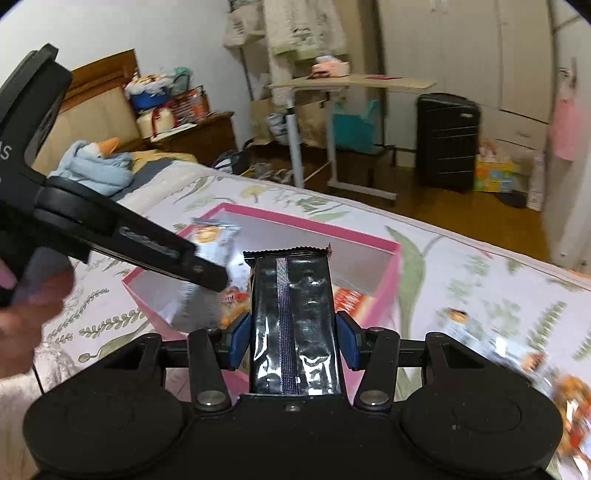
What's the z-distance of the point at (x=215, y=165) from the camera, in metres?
Its depth is about 1.3 metres.
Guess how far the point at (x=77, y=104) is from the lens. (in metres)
0.9 metres or so.
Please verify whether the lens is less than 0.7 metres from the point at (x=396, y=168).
no
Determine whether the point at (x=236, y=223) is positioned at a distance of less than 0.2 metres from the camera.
no
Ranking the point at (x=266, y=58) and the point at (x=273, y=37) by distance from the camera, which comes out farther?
Looks like the point at (x=266, y=58).
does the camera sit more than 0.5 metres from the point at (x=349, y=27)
yes
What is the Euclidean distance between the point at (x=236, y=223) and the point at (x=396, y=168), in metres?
Around 1.5 metres.
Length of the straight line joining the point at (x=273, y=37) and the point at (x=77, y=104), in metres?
They're about 1.0 metres apart.
